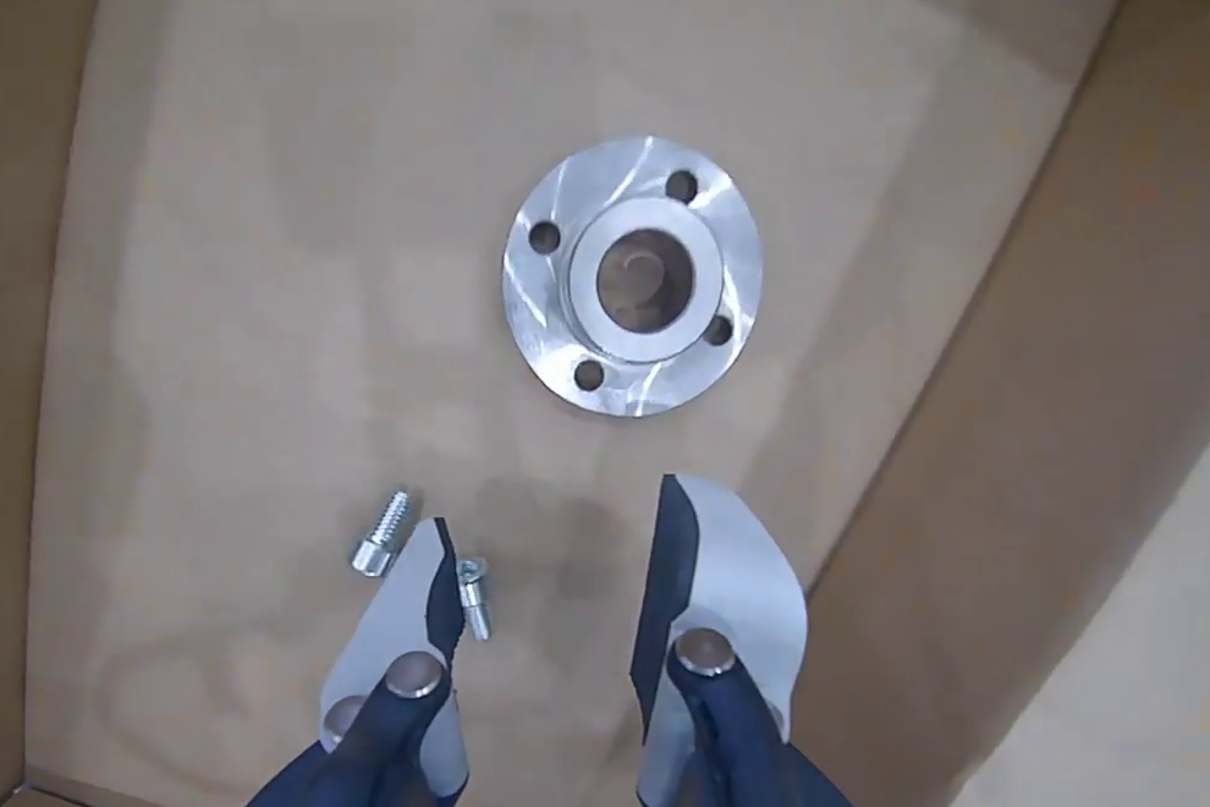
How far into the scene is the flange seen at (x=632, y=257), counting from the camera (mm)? 125 mm
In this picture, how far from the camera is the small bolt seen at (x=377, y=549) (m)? 0.144 m
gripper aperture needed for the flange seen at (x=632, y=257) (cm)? 5.6 cm
